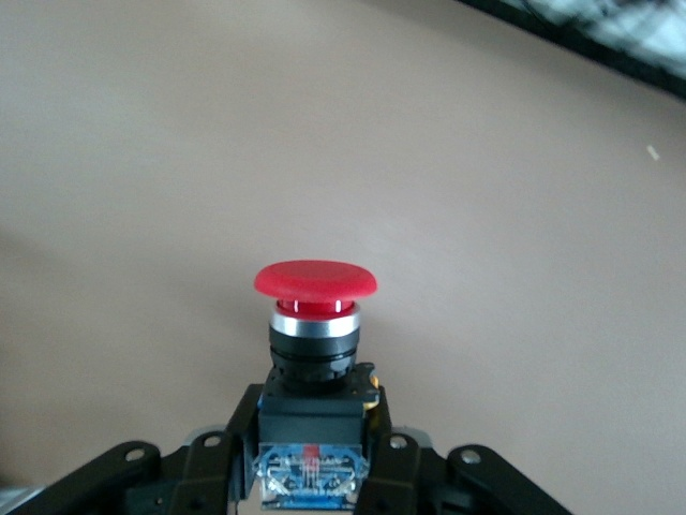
Along the camera's viewing axis, the red button near (315, 284) is 5.1 in out.
From the viewpoint of this photo, point (623, 377) is 15.2 in away.
Relative to the camera, point (513, 162) sits at a depth of 15.6 in.
The depth of point (236, 496) is 4.6 in.
